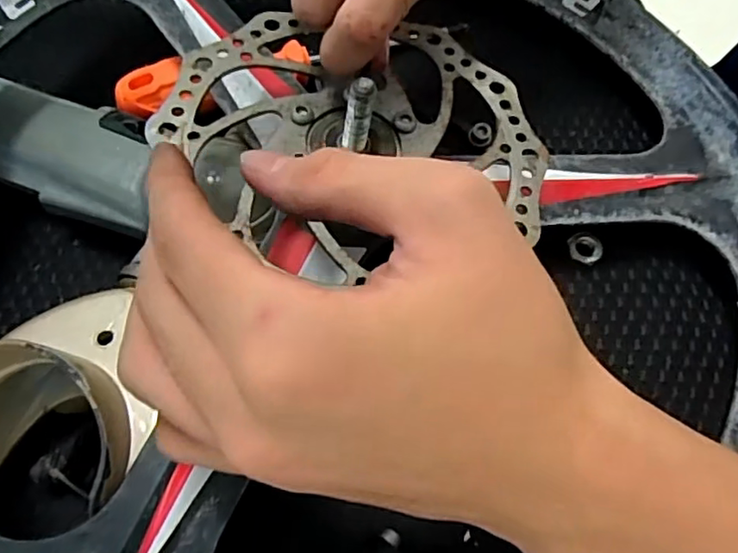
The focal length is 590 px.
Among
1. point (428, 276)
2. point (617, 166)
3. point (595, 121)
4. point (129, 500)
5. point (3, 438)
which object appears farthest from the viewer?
point (595, 121)

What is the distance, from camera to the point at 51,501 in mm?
253

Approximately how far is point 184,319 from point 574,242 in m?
0.219

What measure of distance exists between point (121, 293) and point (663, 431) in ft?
0.667

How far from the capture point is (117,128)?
0.965 feet

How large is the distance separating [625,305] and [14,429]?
11.33 inches

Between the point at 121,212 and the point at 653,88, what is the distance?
0.284 meters

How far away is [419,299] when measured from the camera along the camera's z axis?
12.9 centimetres

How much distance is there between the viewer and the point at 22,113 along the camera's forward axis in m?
0.305

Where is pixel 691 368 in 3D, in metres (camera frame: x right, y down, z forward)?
(0.151, 0.043, 0.283)

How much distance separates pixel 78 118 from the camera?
0.303 meters

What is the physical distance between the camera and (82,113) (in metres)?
0.306

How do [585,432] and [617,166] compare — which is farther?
[617,166]

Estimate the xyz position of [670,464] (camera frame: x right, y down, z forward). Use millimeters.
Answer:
(68, 42, 136)

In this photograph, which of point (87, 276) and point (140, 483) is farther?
point (87, 276)

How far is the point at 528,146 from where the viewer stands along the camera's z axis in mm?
246

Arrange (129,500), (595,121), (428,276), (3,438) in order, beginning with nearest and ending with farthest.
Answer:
(428,276) → (129,500) → (3,438) → (595,121)

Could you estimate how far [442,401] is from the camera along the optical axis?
12.7 centimetres

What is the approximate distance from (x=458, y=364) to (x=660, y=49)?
0.280 meters

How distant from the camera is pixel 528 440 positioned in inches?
5.32

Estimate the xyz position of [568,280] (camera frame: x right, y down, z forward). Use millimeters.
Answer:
(99, 2, 297)

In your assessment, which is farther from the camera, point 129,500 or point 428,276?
point 129,500

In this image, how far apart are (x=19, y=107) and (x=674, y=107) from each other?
13.69 inches
